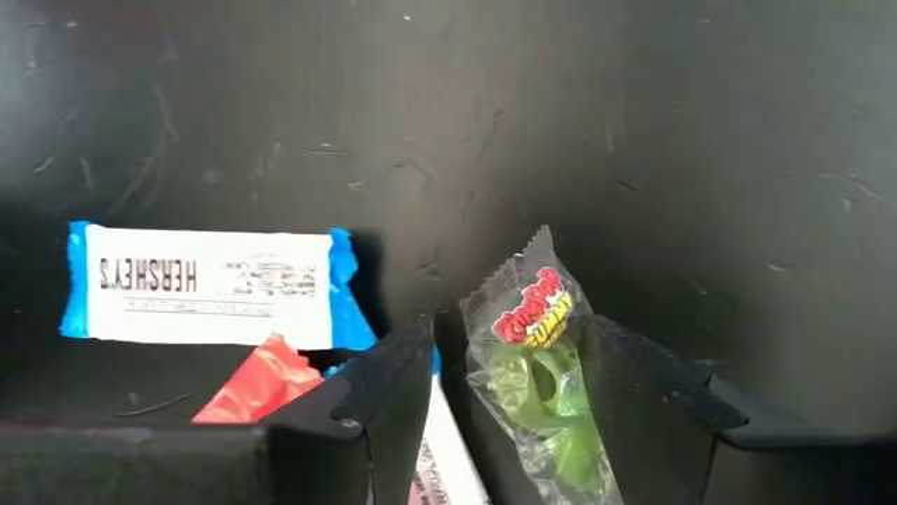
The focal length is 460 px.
[request] Quick check: width of the blue-and-white bar near (203, 285)?
[reply] 1.2 in
[request] Straight-line distance, the green sweet near (540, 379) to the blue-and-white bar near (203, 285)?
[reply] 3.8 in
